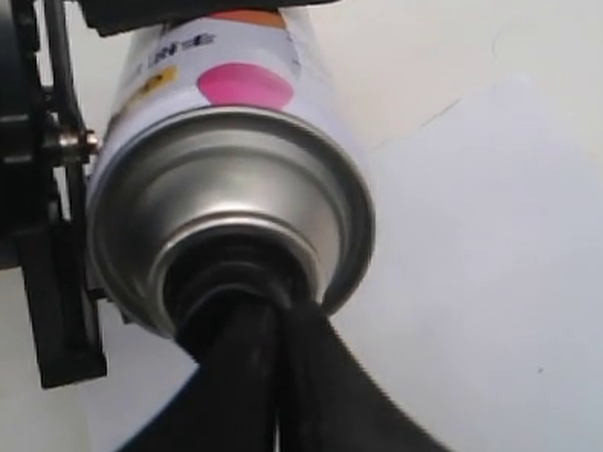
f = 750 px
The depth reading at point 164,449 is 7.4 cm.
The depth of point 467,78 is 33.3 cm.
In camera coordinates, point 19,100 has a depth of 15.8 cm.
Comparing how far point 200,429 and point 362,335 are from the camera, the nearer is point 200,429.
